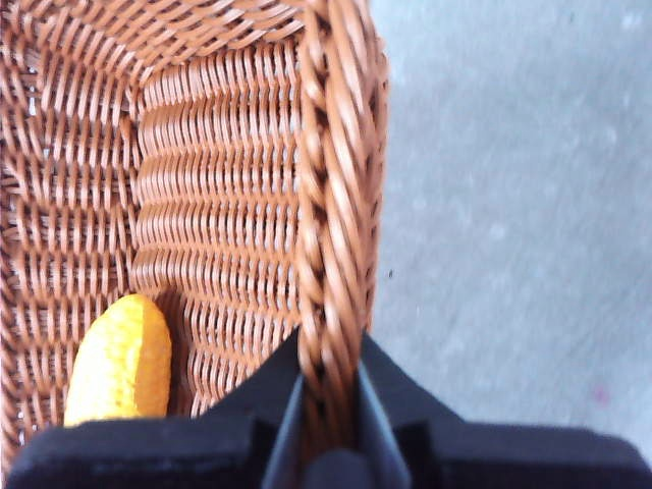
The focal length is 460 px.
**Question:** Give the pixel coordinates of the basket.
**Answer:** 336,204

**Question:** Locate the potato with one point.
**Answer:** potato not visible

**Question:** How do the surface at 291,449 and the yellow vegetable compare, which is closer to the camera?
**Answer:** surface at 291,449

